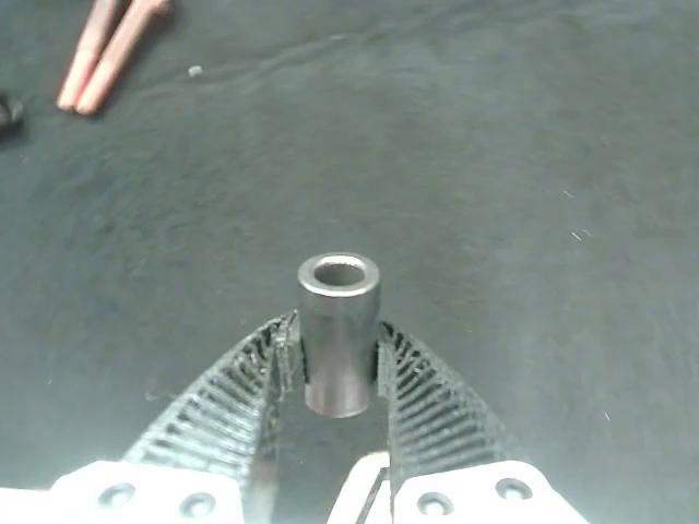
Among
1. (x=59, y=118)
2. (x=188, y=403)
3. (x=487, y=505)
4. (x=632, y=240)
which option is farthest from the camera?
(x=59, y=118)

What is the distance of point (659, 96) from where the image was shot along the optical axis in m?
0.23

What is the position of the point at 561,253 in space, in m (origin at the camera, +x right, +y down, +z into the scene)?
(0.105, 0.000, 0.241)

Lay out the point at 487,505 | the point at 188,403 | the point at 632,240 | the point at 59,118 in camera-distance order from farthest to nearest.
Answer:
1. the point at 59,118
2. the point at 632,240
3. the point at 188,403
4. the point at 487,505

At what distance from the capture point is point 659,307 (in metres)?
0.24

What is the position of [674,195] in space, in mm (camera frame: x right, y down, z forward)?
(153, -27, 232)

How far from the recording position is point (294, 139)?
0.838 feet

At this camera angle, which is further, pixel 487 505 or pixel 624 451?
pixel 624 451

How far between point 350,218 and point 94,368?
0.17 meters

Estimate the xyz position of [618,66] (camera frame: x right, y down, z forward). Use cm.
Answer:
(12.7, -8.8, 23.1)

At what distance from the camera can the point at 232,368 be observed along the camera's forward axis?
10.7cm

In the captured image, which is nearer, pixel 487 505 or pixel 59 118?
pixel 487 505

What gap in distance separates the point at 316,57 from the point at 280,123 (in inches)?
1.47

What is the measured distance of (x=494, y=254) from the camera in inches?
9.66

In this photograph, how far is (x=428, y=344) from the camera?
255 mm

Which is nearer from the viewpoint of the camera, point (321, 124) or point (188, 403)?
point (188, 403)

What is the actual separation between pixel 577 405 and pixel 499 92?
0.518ft

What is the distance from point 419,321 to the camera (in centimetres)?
25.4

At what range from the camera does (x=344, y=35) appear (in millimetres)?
245

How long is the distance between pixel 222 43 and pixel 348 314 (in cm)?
19.3

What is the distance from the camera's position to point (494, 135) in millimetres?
241

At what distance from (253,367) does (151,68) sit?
0.694 feet

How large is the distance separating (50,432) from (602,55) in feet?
1.17
